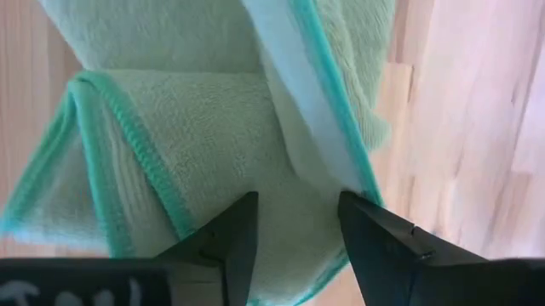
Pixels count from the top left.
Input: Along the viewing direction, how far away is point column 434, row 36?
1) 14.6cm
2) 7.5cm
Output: 1)
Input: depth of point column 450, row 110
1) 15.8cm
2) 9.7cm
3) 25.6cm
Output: 1)
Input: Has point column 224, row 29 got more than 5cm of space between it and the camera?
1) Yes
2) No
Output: 1)
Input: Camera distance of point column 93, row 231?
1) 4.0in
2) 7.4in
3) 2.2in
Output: 1)
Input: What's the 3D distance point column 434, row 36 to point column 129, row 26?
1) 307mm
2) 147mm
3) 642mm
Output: 2)
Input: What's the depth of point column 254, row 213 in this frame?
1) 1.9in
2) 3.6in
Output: 2)
